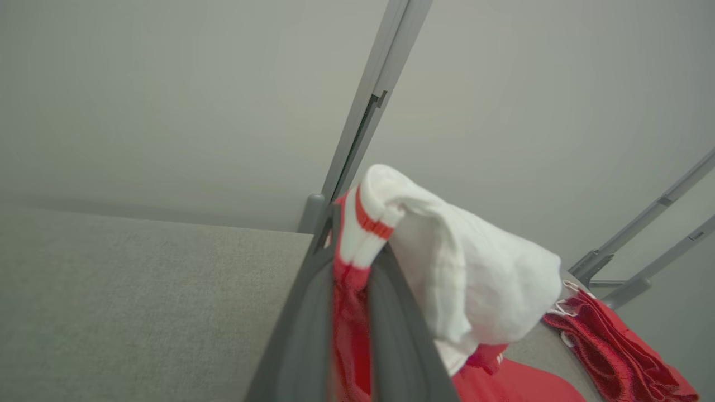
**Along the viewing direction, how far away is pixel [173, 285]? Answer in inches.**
10.4 inches.

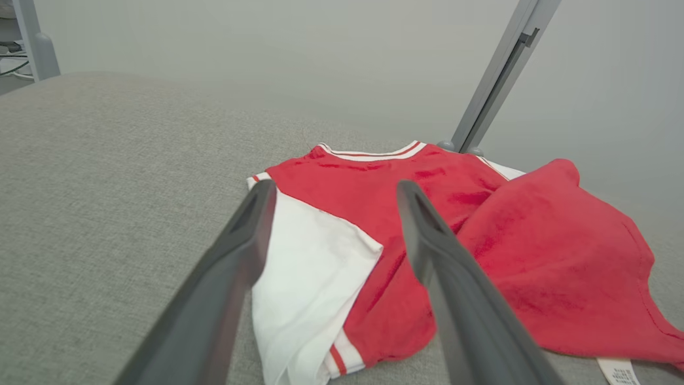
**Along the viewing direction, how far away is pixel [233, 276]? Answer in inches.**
2.8 inches.

